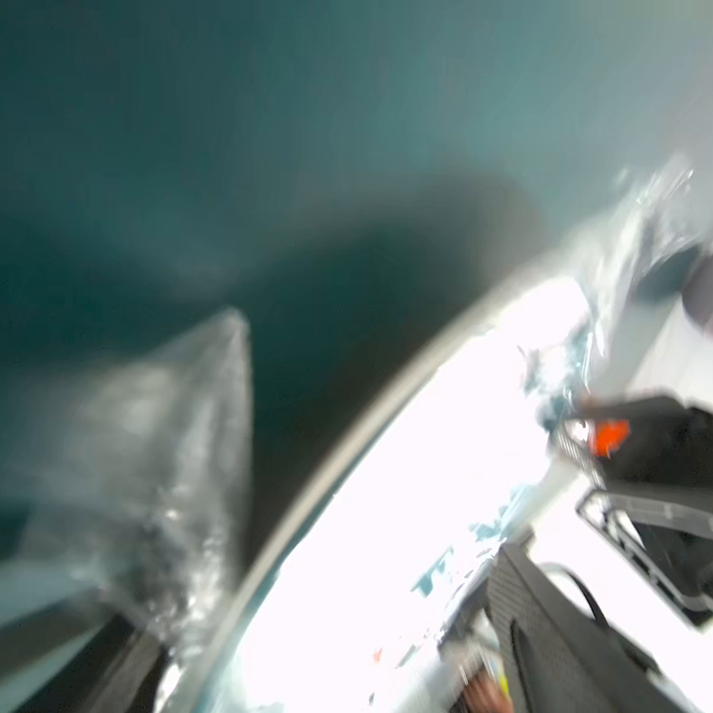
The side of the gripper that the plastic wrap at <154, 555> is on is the left.
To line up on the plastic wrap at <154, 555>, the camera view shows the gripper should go up.
